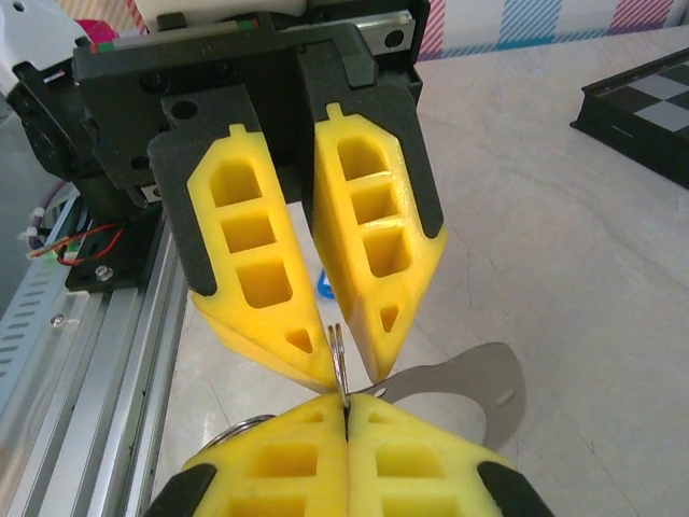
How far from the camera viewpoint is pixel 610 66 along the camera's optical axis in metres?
0.54

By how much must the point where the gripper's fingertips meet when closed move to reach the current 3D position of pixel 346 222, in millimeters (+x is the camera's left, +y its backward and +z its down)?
(0, -7, -44)

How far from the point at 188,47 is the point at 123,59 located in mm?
16

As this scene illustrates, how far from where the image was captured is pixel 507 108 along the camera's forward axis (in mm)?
492

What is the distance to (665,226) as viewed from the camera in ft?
1.13

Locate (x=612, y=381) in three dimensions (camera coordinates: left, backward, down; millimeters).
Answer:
(-171, -262, 76)

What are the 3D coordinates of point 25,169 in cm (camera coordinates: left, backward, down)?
(37.5, -50.0, -10.8)

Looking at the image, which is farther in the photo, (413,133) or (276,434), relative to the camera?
(413,133)

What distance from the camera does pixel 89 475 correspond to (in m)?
0.26

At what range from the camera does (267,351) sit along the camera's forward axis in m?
0.09

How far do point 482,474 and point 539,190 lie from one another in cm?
38.0

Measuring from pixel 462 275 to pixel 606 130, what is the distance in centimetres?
23.6

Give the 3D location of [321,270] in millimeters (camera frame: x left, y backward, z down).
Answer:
(15, -346, 9)

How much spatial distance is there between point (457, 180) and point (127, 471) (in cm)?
35.6

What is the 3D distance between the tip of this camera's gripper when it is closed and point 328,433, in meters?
0.02

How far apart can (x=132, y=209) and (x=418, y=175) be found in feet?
1.15

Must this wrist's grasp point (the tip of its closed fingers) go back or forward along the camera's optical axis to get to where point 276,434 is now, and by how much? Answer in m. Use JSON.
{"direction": "back", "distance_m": 0.020}

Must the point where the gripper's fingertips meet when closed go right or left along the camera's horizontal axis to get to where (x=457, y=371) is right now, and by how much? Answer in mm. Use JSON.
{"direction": "right", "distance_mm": 76}

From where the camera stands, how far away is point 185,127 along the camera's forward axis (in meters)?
0.10

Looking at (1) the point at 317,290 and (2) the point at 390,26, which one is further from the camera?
(1) the point at 317,290

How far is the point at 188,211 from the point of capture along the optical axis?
0.307 feet

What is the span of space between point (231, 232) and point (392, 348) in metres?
0.05

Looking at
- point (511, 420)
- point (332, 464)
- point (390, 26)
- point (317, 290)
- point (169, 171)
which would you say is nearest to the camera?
point (332, 464)

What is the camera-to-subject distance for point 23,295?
360 mm

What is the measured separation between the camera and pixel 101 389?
0.966 feet

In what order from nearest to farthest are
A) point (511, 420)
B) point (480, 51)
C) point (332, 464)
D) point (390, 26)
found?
point (332, 464) → point (390, 26) → point (511, 420) → point (480, 51)

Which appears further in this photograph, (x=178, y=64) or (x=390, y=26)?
(x=390, y=26)
